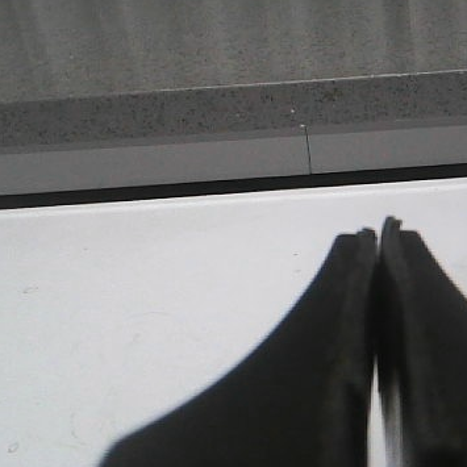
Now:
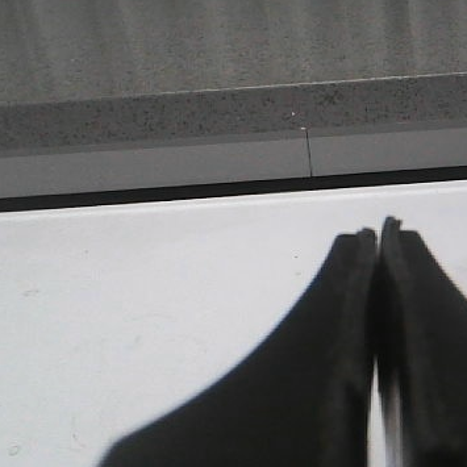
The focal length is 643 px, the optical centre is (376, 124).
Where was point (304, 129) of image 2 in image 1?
[303, 126]
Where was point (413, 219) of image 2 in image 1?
[413, 217]
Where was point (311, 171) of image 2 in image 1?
[310, 169]
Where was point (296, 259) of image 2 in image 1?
[295, 257]
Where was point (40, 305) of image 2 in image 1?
[38, 303]
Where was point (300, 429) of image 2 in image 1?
on the gripper
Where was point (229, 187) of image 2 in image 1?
[228, 184]
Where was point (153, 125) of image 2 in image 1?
[152, 122]
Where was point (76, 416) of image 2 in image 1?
[75, 413]
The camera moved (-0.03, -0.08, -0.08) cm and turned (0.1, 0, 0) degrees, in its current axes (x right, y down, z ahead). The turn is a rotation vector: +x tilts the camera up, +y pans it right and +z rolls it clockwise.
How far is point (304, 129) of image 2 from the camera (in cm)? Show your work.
Same point in image 1: (303, 126)
Lens distortion: small
Without the rotation = (303, 126) rotated by (-0.1, 0, 0) degrees = (303, 127)
Shift in y = 127 − 129 = -2 px, too small to triangulate
Estimated depth ≈ 52.3 cm
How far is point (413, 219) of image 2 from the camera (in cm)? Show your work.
Same point in image 1: (413, 217)
Lens distortion: small
Without the rotation = (413, 217) rotated by (-0.1, 0, 0) degrees = (413, 218)
Shift in y = 218 − 219 = -1 px, too small to triangulate
Estimated depth ≈ 49.4 cm
